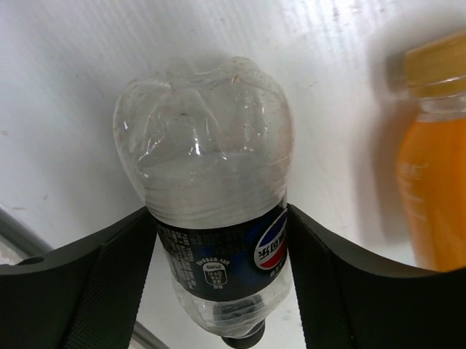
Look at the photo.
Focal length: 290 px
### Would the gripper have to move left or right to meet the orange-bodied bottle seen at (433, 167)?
right

